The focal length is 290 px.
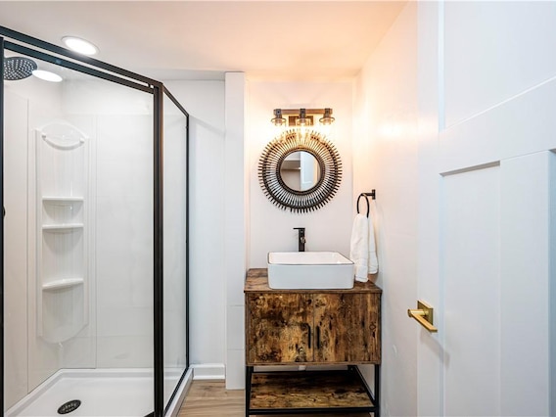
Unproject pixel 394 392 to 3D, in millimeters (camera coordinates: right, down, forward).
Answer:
(581, 917, 1470)

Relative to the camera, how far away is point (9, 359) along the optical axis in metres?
1.13

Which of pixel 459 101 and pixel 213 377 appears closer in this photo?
pixel 459 101

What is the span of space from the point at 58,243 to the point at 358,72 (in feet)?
6.86

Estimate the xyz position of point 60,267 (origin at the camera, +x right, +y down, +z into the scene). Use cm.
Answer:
(-110, 30, 141)

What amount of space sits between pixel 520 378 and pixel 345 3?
57.0 inches

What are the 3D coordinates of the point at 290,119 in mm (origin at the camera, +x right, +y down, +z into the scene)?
(86, -647, 2119)

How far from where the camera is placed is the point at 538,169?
0.49 metres

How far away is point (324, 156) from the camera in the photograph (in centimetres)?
217

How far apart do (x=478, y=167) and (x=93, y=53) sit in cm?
208

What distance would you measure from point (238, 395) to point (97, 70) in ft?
6.86

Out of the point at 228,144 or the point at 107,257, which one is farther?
the point at 228,144

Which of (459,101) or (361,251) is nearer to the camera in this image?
(459,101)

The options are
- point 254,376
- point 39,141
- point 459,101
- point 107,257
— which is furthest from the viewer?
point 254,376

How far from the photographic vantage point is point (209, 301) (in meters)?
2.17

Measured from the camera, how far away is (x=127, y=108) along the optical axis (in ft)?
5.08

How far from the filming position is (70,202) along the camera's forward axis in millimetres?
1445

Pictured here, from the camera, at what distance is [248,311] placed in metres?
1.58

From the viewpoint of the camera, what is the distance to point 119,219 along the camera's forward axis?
1.59 metres

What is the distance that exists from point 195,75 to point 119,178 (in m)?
0.97

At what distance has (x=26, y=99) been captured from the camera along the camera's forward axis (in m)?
1.19

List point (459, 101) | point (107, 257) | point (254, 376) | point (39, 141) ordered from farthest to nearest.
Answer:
point (254, 376) > point (107, 257) > point (39, 141) > point (459, 101)

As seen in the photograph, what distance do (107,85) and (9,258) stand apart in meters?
0.91
